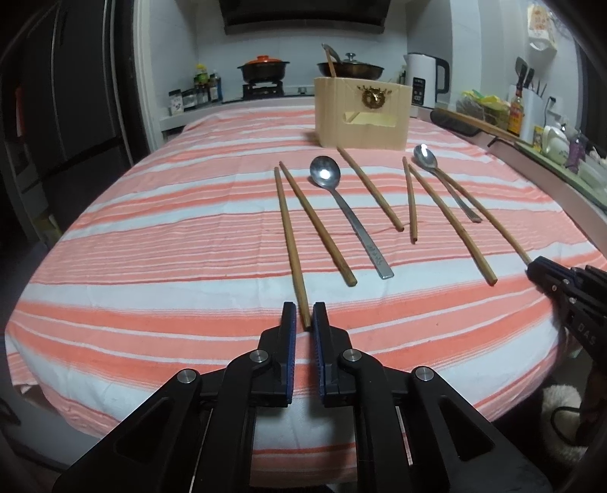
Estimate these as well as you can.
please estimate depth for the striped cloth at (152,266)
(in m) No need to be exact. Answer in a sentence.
The camera is 0.16 m from the striped cloth at (152,266).
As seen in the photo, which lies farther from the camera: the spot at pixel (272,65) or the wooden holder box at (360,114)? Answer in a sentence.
The farther one is the spot at pixel (272,65).
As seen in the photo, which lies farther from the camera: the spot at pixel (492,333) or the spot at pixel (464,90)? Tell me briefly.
Farther: the spot at pixel (464,90)
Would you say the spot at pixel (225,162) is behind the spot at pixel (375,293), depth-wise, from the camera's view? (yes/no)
yes
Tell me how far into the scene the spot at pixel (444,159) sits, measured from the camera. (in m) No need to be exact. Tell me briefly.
Around 0.35 m.
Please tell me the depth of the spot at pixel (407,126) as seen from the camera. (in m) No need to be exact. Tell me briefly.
Estimated at 0.34 m.
